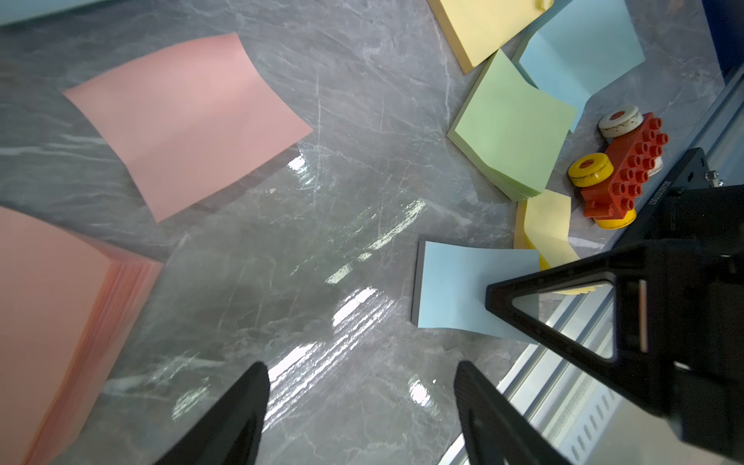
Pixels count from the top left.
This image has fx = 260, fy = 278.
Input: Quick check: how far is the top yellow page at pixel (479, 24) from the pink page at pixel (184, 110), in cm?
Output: 19.5 centimeters
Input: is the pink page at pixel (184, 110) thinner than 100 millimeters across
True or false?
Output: true
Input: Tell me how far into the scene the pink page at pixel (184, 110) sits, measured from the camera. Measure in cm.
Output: 12.7 centimeters
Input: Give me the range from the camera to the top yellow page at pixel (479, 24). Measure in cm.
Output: 18.3 centimeters
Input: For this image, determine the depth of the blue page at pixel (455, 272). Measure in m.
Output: 0.174 meters
